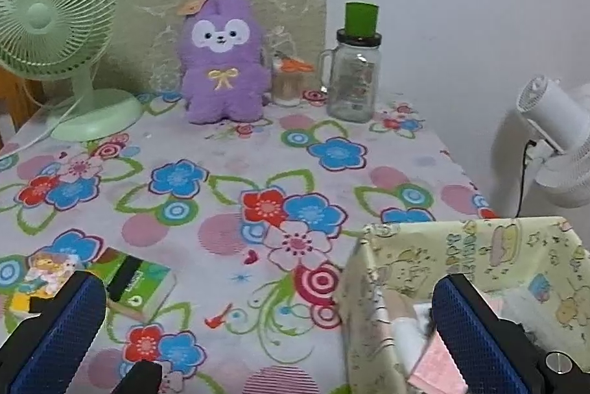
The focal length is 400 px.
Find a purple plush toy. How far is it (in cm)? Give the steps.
Pixel: (226, 66)
Edges: (180, 60), (263, 56)
Span in the image = √((263 − 180)² + (60 − 56)²) = 83 px
True span ≈ 13.4 cm
Depth = focal length × true span / span in the image = 400 × 13.4 / 83 = 64.6 cm
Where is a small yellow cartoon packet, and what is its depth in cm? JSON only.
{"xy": [45, 277], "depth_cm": 31.9}
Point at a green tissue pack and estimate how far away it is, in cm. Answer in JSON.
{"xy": [135, 280], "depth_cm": 32.5}
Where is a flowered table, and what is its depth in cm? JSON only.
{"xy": [207, 374], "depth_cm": 27.6}
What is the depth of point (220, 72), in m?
0.60
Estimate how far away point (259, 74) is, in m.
0.63
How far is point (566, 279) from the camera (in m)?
0.26
